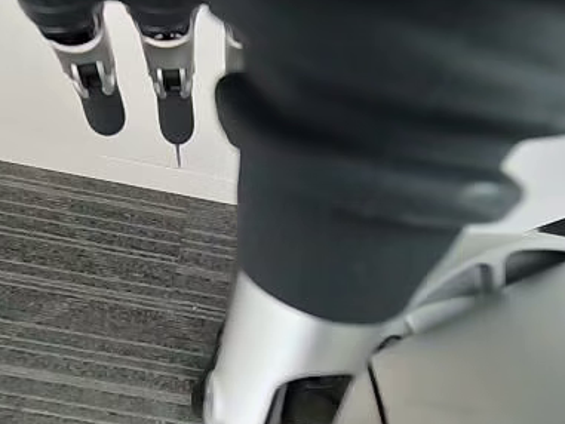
Q: How far does the spot at [229, 403] lie from the point of view of this shot?
[1] 10.3 cm
[2] 20.2 cm
A: 1
Q: which of the spot at [220, 49] and the spot at [238, 39] does the camera see from farther away
[1] the spot at [220, 49]
[2] the spot at [238, 39]
A: 1
Q: Which is farther away in this picture, the spot at [260, 389] or the spot at [184, 194]?
[1] the spot at [260, 389]
[2] the spot at [184, 194]
A: 2
Q: I want to know how far the spot at [220, 49] is from the spot at [395, 389].
[1] 33.5 cm
[2] 23.1 cm
A: 2
Q: Let me know whether the spot at [395, 389] is farther from the camera than 32 cm.
[1] No
[2] Yes
A: 1
